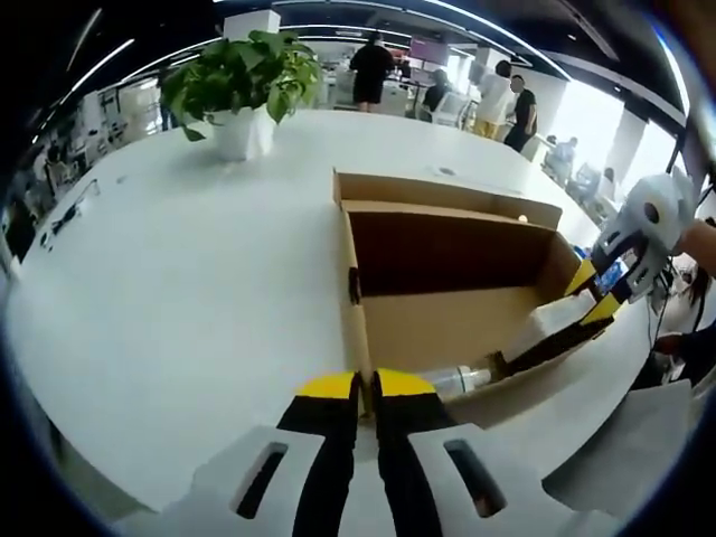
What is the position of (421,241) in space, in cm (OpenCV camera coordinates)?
(5.1, -2.4, 21.6)

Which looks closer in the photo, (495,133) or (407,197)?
(407,197)

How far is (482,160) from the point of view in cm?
66.4

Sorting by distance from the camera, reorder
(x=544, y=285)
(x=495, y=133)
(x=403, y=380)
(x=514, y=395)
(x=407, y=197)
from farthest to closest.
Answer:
1. (x=495, y=133)
2. (x=407, y=197)
3. (x=544, y=285)
4. (x=514, y=395)
5. (x=403, y=380)

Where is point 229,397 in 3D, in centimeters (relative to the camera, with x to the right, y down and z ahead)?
(-11.7, 11.2, 15.4)

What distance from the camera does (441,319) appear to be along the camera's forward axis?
0.225 m

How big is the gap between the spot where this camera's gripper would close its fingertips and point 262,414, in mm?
112

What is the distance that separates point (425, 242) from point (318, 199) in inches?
8.24

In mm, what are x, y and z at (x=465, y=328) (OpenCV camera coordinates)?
(102, 63, 221)

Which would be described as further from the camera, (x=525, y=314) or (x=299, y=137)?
(x=299, y=137)

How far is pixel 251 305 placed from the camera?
0.219m

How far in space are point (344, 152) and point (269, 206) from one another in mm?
264

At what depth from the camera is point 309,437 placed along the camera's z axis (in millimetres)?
59

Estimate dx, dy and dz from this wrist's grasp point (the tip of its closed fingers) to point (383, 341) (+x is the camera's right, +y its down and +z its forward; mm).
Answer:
(17, 16, 78)

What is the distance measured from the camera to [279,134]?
569 mm

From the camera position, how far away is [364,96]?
2.181 meters

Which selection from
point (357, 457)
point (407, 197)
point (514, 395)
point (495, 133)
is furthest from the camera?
point (495, 133)

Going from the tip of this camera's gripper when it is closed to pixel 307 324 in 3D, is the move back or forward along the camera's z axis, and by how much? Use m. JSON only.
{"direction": "forward", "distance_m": 0.092}

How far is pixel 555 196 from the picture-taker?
62.7cm

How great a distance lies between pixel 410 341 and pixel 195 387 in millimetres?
206

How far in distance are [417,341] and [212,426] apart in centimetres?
20.3

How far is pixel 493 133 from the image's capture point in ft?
8.100

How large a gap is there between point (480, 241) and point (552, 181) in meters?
0.953

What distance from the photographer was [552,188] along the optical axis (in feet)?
2.249

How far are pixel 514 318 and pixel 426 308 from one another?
114 millimetres

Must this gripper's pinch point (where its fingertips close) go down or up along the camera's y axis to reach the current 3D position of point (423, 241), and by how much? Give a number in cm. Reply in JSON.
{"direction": "up", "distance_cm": 7.4}

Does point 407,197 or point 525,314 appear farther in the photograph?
point 407,197
